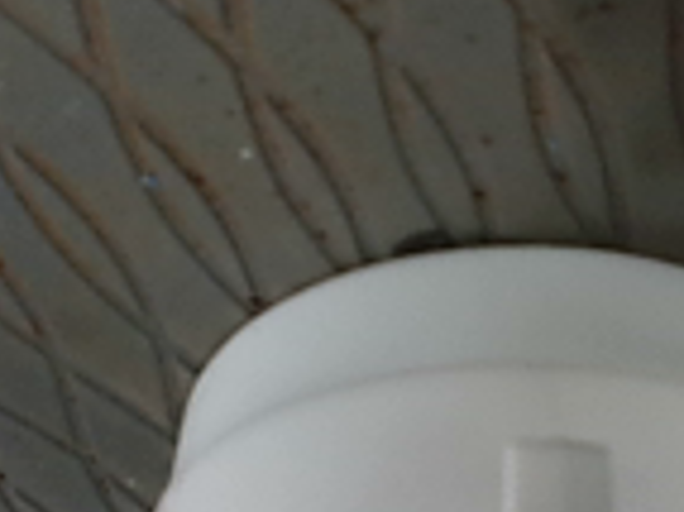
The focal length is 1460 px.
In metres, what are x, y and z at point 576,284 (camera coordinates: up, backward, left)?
(-0.002, -0.110, -0.018)

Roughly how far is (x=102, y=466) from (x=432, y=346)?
0.152ft

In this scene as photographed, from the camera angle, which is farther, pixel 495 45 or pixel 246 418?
pixel 246 418

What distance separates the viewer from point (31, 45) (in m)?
0.100

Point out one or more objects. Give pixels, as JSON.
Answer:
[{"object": "cup", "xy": [538, 461]}]

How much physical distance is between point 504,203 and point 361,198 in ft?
0.035

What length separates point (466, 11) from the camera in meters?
0.094

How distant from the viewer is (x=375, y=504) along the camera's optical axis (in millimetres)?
105

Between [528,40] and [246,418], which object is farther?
[246,418]

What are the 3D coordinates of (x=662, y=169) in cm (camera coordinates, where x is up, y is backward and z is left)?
(0.6, -10.4, -2.3)

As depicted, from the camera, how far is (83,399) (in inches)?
5.27

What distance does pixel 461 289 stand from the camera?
0.111 m

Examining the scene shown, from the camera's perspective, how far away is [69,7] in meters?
0.097

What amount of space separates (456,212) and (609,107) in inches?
0.62

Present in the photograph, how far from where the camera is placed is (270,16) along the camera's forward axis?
0.314 ft

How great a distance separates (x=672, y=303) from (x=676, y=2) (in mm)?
28

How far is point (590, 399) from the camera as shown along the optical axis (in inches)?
4.18
